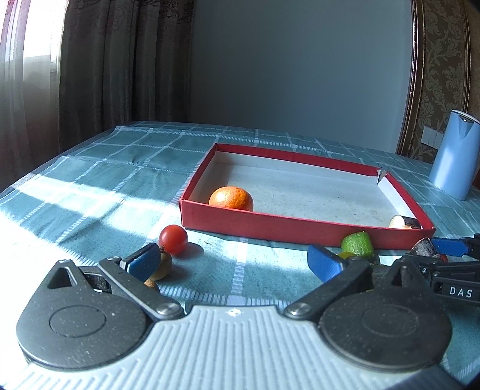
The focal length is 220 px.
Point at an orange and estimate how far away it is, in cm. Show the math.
Location: (229, 196)
Opposite edges: (212, 194), (252, 200)
Size in the image = √((252 - 212)² + (200 - 194)²) = 40 px
True size ≈ 4.0 cm
Depth = focal length × true size / size in the image = 220 × 4.0 / 40 = 22.0 cm
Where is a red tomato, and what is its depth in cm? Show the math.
Location: (174, 237)
Opposite edges: (161, 232), (186, 246)
Size in the image = √((186 - 161)² + (246 - 232)²) = 29 px
True size ≈ 2.5 cm
Depth = focal length × true size / size in the image = 220 × 2.5 / 29 = 19.0 cm
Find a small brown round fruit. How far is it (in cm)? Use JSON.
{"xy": [167, 259], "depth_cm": 16.1}
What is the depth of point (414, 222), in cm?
20.3
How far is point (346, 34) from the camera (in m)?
0.83
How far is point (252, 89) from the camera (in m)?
1.14
